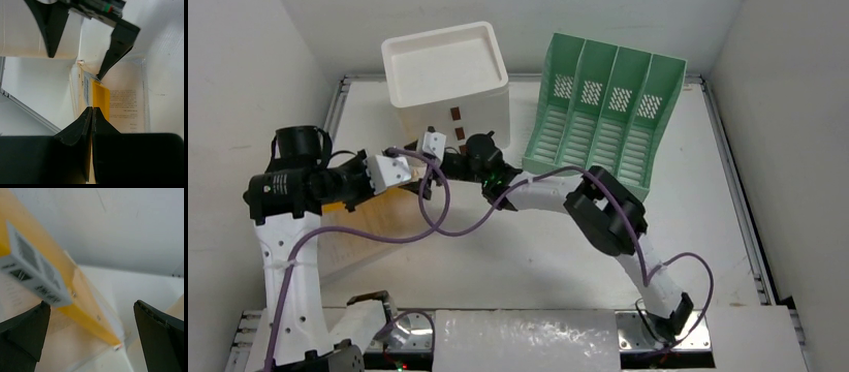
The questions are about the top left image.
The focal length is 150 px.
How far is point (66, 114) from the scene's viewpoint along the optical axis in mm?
506

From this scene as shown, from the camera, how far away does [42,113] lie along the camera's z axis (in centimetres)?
55.9

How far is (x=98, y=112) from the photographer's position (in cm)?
12.5

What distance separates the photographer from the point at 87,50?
434 mm

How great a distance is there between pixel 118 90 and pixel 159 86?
0.341 ft

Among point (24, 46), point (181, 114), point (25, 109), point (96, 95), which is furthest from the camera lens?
point (25, 109)

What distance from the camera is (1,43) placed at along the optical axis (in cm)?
24.7

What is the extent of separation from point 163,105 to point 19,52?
337mm

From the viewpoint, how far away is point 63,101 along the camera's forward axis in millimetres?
503

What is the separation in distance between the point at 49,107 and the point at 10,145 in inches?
20.66

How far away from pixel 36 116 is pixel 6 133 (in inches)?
4.88

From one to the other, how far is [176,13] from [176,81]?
0.488 ft

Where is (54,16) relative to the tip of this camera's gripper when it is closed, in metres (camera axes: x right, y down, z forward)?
(-0.049, -0.116, 0.047)

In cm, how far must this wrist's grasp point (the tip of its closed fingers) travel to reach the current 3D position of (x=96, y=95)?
1.6

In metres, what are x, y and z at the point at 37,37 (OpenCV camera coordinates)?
(-0.109, -0.110, 0.307)

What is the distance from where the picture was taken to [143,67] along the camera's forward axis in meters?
0.366

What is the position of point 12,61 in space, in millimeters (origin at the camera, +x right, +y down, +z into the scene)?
(-310, -120, 593)

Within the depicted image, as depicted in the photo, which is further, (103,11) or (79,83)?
(79,83)

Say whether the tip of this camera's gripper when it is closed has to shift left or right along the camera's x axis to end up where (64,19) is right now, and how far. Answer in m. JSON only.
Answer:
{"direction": "left", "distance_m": 0.041}

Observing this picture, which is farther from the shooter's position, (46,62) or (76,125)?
(46,62)

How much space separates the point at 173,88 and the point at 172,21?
0.150m

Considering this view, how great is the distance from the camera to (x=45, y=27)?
0.193m

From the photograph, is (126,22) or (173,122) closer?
(126,22)

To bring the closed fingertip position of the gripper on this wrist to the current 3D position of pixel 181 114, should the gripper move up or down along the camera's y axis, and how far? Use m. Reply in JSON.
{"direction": "down", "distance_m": 0.035}

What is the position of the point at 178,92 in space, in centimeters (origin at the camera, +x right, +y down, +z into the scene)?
(20.3, 0.0, 33.8)

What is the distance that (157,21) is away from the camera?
1.108ft

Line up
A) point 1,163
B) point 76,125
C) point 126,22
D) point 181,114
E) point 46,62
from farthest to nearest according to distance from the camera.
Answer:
point 46,62 > point 181,114 > point 126,22 > point 76,125 > point 1,163
